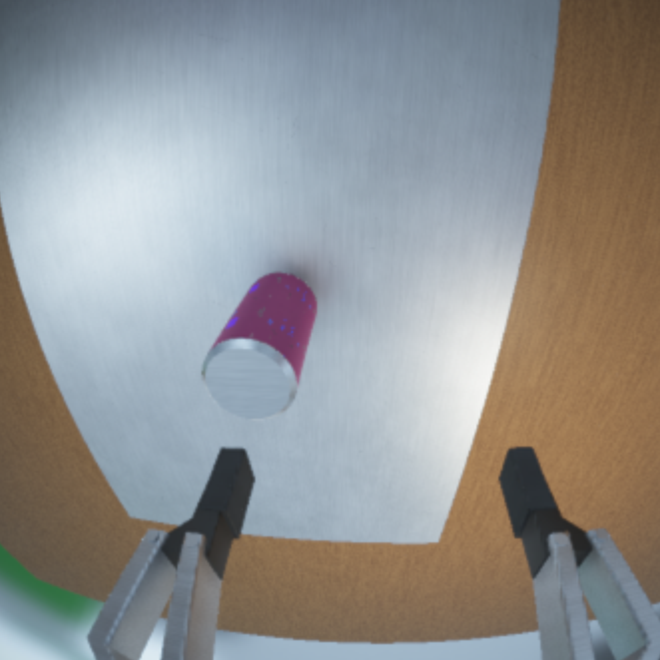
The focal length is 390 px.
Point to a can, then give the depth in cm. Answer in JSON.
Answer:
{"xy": [262, 347], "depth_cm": 23.8}

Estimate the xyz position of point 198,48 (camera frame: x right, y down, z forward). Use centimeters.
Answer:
(-11.1, -22.8, 25.0)

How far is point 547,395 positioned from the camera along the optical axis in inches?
58.76

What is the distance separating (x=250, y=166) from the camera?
0.978ft

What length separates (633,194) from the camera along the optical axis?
3.402 feet

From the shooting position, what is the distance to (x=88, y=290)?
1.195 feet

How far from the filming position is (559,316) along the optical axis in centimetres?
130.9

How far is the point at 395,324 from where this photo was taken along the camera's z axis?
0.356 m

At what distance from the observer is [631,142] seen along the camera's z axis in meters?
0.952

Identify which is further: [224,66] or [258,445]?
[258,445]

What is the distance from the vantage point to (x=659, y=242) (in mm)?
1094

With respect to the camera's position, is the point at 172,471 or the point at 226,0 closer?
the point at 226,0

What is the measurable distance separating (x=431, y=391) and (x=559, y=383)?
138.4 cm

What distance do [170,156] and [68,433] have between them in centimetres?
225.1

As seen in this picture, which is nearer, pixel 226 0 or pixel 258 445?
pixel 226 0

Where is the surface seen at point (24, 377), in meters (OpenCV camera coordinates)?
(-1.712, 0.184, 1.723)

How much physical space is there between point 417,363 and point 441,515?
10.63 inches

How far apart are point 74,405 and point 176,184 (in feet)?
1.110
